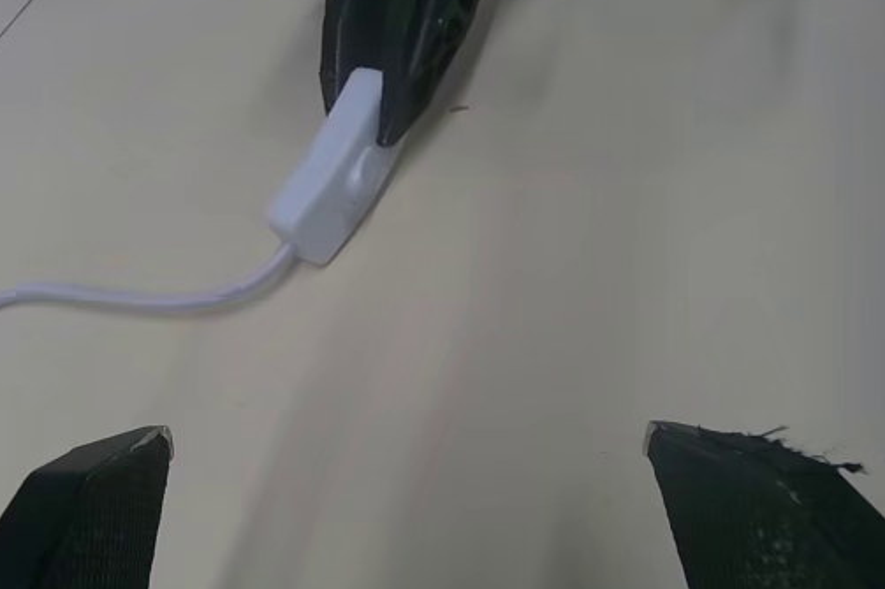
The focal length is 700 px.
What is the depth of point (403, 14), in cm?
19.4
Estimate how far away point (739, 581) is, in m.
0.079
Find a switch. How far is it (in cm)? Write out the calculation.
Position in the image: (335, 189)
Endpoints: (293, 251), (379, 109)
Size in pixels = sqrt((379 - 293)^2 + (251 - 109)^2) = 166 px
True size: about 4.8 cm
Distance = focal length * true size / size in pixels = 700 * 4.8 / 166 = 20.2 cm
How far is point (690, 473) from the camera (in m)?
0.091
